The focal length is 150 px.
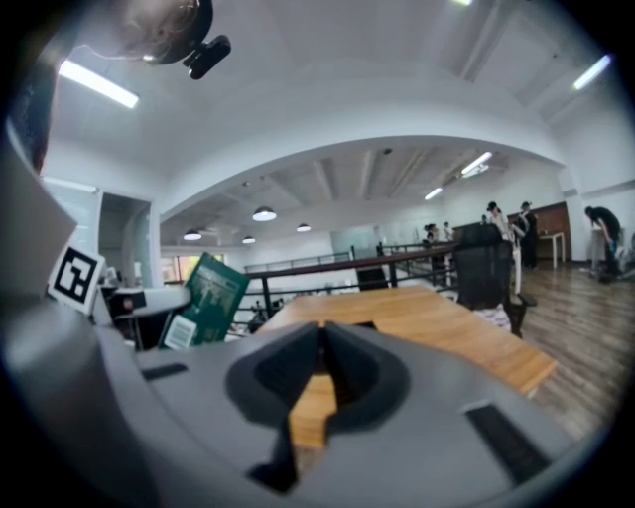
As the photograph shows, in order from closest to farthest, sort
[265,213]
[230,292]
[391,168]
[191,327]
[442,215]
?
[191,327] < [230,292] < [265,213] < [391,168] < [442,215]

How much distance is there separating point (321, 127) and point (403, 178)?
4562 mm

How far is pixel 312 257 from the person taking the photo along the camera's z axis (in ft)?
22.096

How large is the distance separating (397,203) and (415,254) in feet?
19.250

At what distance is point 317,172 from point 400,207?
4043 mm

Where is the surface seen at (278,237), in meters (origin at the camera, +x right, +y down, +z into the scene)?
(-2.134, -0.537, 7.016)

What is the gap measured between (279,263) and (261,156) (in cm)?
597.0

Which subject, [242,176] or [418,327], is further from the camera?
[242,176]

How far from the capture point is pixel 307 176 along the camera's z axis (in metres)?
4.645

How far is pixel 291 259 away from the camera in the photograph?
271.22 inches

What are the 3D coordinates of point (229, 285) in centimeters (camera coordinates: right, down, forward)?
(-13.9, 5.5, 20.0)

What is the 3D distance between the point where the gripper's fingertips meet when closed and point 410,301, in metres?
0.859

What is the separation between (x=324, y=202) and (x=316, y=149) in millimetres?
5453

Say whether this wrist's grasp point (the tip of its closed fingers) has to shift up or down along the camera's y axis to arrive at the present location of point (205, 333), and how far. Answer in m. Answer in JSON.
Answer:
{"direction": "down", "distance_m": 0.061}

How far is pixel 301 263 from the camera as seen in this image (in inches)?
270.67

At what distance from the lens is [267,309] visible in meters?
1.473

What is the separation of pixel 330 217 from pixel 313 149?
534.2 cm

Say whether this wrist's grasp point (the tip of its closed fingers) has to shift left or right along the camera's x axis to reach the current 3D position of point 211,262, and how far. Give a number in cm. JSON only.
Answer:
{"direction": "left", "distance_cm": 15.5}

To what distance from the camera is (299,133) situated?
4.580 ft

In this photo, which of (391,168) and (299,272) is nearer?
(299,272)

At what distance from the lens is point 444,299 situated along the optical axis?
661 mm

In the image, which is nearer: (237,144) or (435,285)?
(237,144)

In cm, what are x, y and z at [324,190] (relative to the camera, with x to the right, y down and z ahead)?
(9.8, -234.5, 582.0)

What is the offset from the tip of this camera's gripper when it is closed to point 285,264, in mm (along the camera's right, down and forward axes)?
(-1756, 690, 6802)

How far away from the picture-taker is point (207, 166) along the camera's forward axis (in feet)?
5.422

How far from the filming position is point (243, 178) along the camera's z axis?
1.629m

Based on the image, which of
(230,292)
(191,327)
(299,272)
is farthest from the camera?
(299,272)
